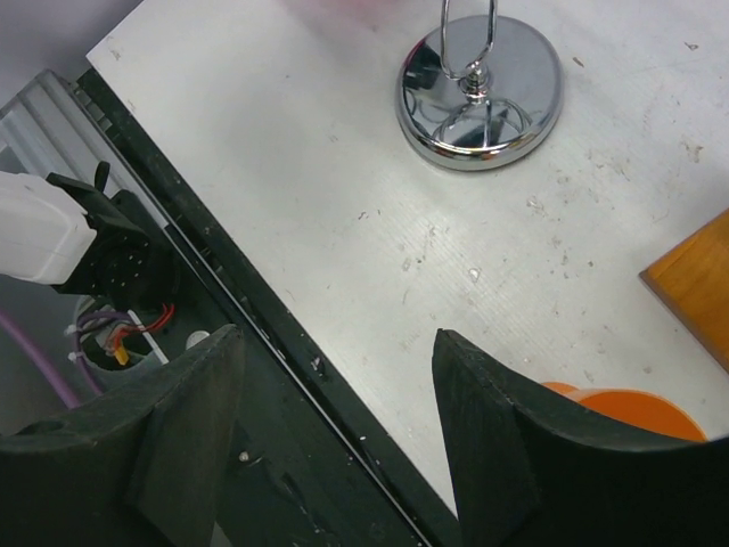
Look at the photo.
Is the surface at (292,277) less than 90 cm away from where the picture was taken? Yes
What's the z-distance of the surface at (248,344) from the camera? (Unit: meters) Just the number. 0.461
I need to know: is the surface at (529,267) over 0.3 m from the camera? Yes
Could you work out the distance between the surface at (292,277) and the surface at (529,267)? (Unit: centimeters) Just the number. 21.1
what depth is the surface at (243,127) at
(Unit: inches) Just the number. 19.5
